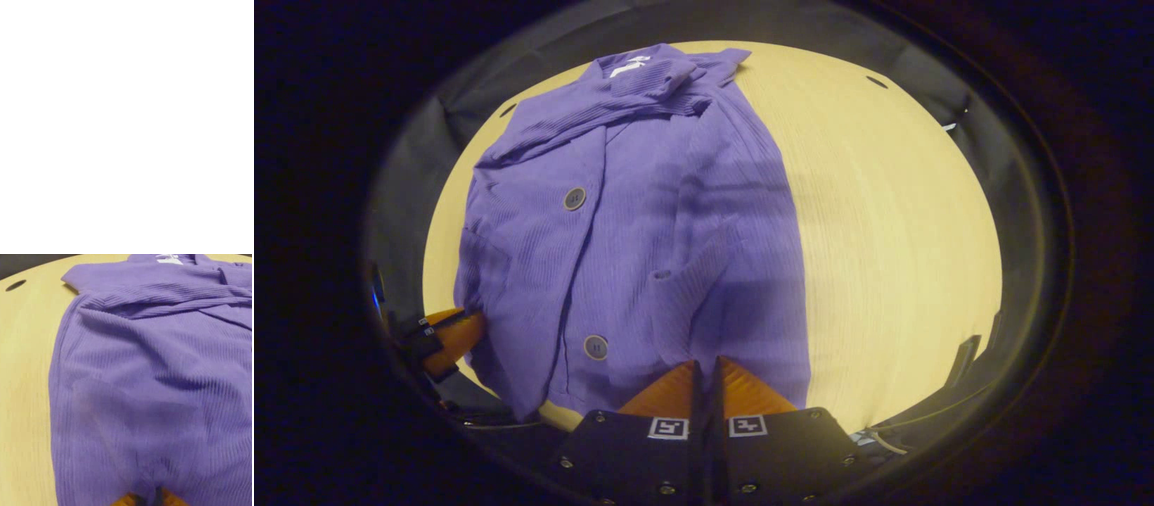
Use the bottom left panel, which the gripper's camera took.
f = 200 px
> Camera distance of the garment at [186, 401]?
From where the picture was taken, the garment at [186, 401] is about 0.168 m away.
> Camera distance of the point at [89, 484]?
From where the picture was taken, the point at [89, 484] is about 0.136 m away.
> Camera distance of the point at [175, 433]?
From where the picture was taken, the point at [175, 433] is about 0.153 m away.
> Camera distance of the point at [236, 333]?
From where the picture was taken, the point at [236, 333] is about 0.209 m away.
